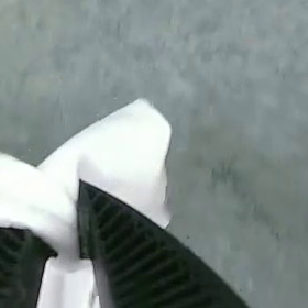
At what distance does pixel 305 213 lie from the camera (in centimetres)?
29.5

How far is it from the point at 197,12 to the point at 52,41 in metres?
0.09

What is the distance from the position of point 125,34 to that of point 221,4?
63mm

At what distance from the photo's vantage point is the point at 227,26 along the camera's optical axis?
0.30 m

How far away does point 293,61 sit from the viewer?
1.011 ft

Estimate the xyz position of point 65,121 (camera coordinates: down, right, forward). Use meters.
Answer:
(-0.018, -0.049, 0.272)

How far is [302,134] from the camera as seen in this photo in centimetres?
30.2

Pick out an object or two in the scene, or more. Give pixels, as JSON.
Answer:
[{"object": "shirt", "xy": [110, 154]}]

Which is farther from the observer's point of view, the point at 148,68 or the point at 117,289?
the point at 148,68

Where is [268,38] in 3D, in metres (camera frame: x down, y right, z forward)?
(-0.070, 0.069, 0.307)

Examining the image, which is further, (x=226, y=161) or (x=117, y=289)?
(x=226, y=161)

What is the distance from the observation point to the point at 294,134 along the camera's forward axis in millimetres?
301

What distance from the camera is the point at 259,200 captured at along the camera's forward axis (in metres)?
0.29

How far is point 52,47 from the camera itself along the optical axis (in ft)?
0.91

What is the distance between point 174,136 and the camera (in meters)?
0.28

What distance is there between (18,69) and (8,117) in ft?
0.09
